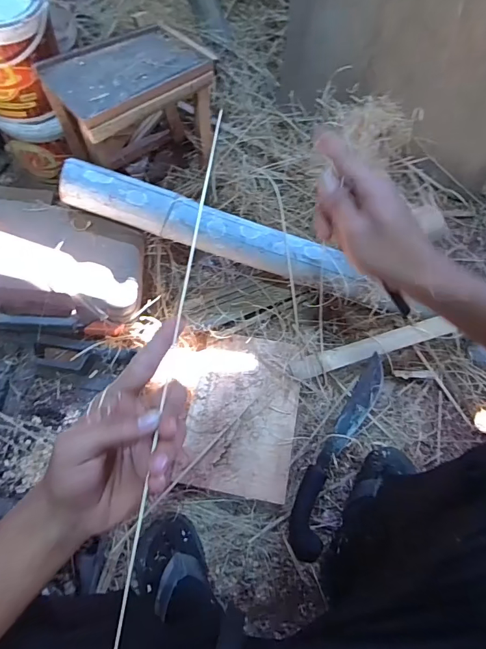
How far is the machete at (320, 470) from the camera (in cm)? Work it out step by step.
Opposite edges: (375, 353), (299, 560)
Physical size ≈ 38.5 cm
Size in the image = √((375 - 299)² + (560 - 353)²) = 221 px
Focal length ≈ 400 px
Depth = focal length × physical size / size in the image = 400 × 38.5 / 221 = 69.7 cm
